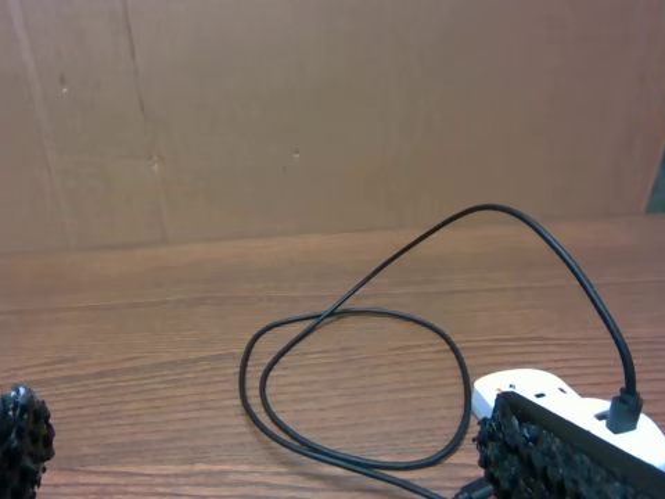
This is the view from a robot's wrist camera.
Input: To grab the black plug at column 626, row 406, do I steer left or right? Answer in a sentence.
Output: Compared with the jaws, the black plug at column 626, row 406 is off to the right.
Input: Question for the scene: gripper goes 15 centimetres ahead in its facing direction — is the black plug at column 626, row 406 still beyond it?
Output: No.
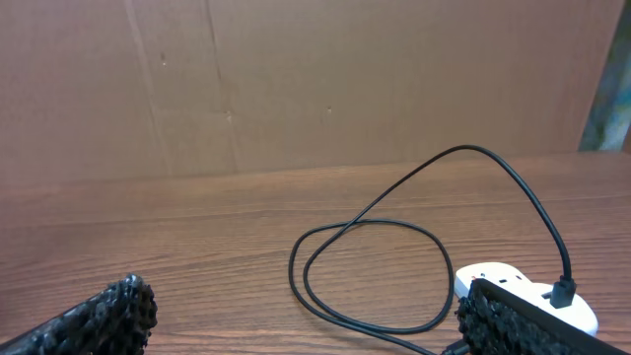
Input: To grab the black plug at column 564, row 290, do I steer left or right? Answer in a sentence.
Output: Compared with the jaws, the black plug at column 564, row 290 is off to the right.
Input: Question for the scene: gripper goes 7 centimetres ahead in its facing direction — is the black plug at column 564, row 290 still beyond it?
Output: Yes.
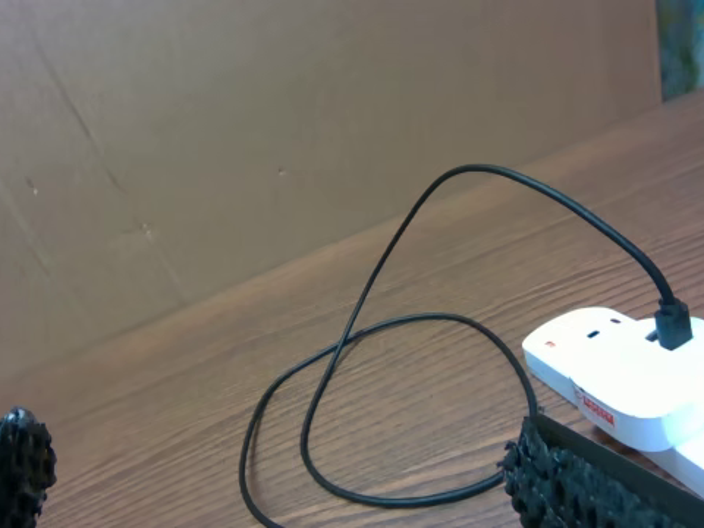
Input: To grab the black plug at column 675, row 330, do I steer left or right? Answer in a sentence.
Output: Compared with the jaws, the black plug at column 675, row 330 is off to the right.
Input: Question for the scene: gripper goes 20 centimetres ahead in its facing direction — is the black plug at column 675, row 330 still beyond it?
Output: No.
